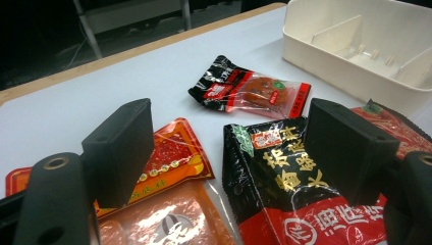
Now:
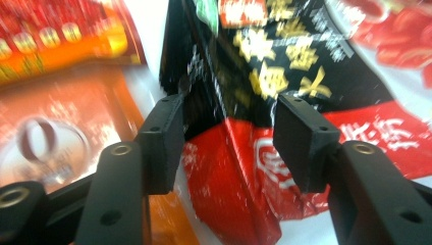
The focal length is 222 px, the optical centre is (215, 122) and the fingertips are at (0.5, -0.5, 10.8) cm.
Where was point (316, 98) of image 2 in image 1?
[319, 189]
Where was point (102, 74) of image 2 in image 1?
[192, 185]
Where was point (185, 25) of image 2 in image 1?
[235, 155]
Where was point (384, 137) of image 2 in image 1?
[367, 211]
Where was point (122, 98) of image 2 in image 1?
[204, 198]
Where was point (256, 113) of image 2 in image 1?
[282, 202]
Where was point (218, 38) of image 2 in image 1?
[253, 157]
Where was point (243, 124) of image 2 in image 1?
[274, 210]
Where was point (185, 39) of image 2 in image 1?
[236, 162]
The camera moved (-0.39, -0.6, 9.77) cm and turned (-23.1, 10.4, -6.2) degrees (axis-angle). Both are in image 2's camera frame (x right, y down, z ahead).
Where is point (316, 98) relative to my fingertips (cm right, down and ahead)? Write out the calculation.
Same point in image 1: (319, 189)
Lens distortion: small
With the camera's turn undone = (319, 189) rotated by (23.1, -10.4, 6.2) degrees = (267, 104)
Disparity in x = 267 − 316 = -49 px
Pixels from centre = 267 − 215 = 52 px
Depth = (focal length × move right − pixels from centre × move ahead) ÷ disparity = (222 × (-0.39) − 52 × 9.77) ÷ (-49) = (-86.58 − 508.04) ÷ (-49) = -594.62 ÷ (-49) = 12.1 cm
Right of the camera = (x − centre x) × depth ÷ focal length = (316 − 215) × 12.1 ÷ 222 = 5.5 cm
Down from the camera = (y − centre y) × depth ÷ focal length = (98 − 122) × 12.1 ÷ 222 = -1.3 cm
From the fingertips = (right, down, depth) − fingertips = (5.5, -1.3, 12.1) − (0.5, -0.5, 10.8) = (5.0, -0.8, 1.3) cm
Between the fingers? no
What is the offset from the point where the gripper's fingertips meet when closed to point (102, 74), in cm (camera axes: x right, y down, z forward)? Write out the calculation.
Same point in image 1: (192, 185)
Lens distortion: small
With the camera's turn undone = (192, 185) rotated by (23.1, -10.4, 6.2) degrees = (149, 89)
Disparity in x = 149 − 102 = 47 px
Pixels from centre = 149 − 215 = -66 px
Depth = (focal length × move right − pixels from centre × move ahead) ÷ disparity = (222 × (-0.39) − (-66) × 9.77) ÷ 47 = (-86.58 − (-644.82)) ÷ 47 = 558.24 ÷ 47 = 11.9 cm
Right of the camera = (x − centre x) × depth ÷ focal length = (102 − 215) × 11.9 ÷ 222 = -6.1 cm
Down from the camera = (y − centre y) × depth ÷ focal length = (74 − 122) × 11.9 ÷ 222 = -2.6 cm
From the fingertips = (right, down, depth) − fingertips = (-6.1, -2.6, 11.9) − (0.5, -0.5, 10.8) = (-6.6, -2.1, 1.1) cm
Between the fingers? no
